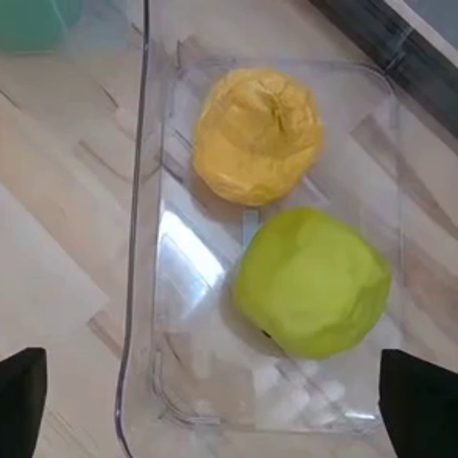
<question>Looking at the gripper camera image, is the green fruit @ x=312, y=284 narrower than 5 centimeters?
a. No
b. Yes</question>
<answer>a</answer>
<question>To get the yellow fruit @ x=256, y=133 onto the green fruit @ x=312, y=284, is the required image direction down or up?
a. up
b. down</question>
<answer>b</answer>
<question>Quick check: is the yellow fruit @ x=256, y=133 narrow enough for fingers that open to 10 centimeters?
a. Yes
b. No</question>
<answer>a</answer>
